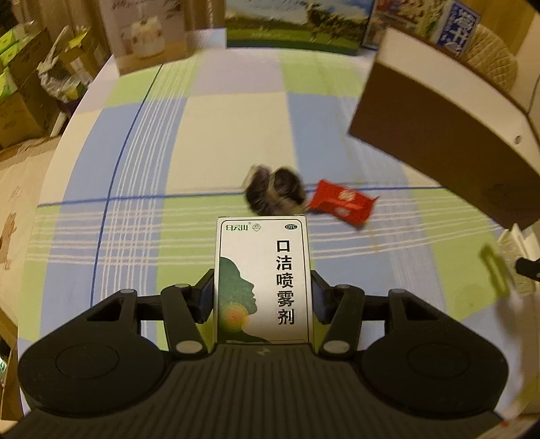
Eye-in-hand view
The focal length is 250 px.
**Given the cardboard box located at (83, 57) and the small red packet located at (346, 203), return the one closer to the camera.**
the small red packet

